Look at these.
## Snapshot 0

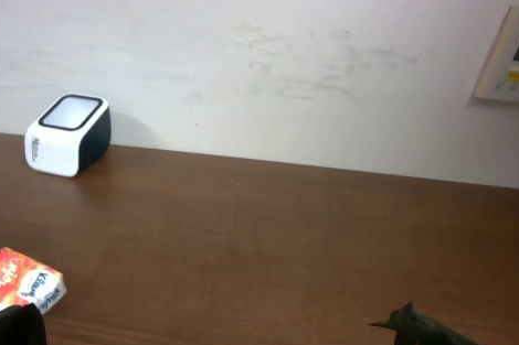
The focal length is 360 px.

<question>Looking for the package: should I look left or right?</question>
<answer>left</answer>
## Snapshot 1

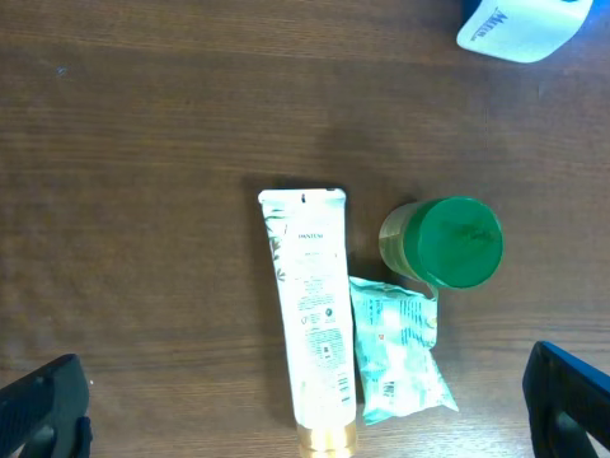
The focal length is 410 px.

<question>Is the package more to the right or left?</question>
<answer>right</answer>
